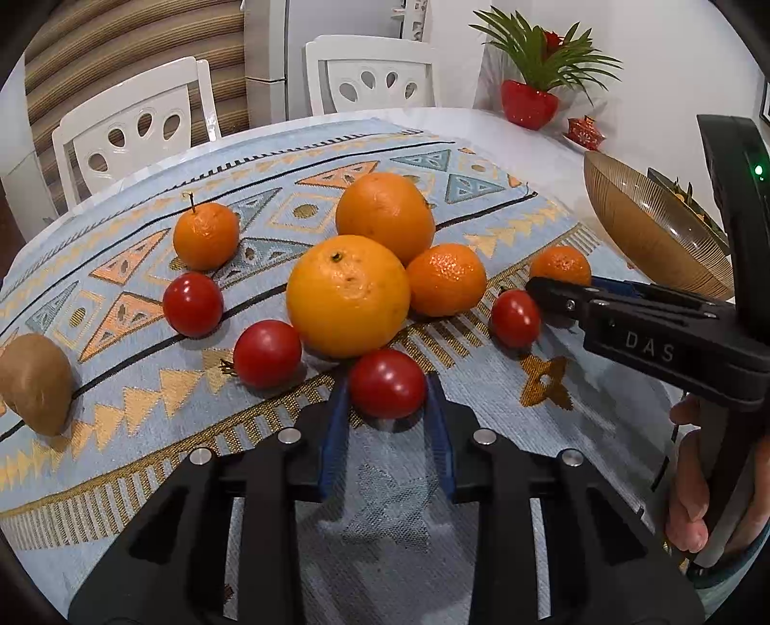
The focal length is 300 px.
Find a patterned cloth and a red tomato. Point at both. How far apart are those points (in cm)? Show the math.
Patterned cloth: at (144, 433), depth ≈ 9.8 cm
Red tomato: at (387, 392), depth ≈ 10.7 cm
Difference across the image ≈ 12.0 cm
Depth difference = 10.7 - 9.8 = 0.9 cm
Total distance = sqrt(difference across the image^2 + depth difference^2) = sqrt(12.0^2 + 0.9^2) = 12.0 cm
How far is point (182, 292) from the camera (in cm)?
12.0
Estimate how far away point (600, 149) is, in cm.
55.9
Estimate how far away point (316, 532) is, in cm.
8.7
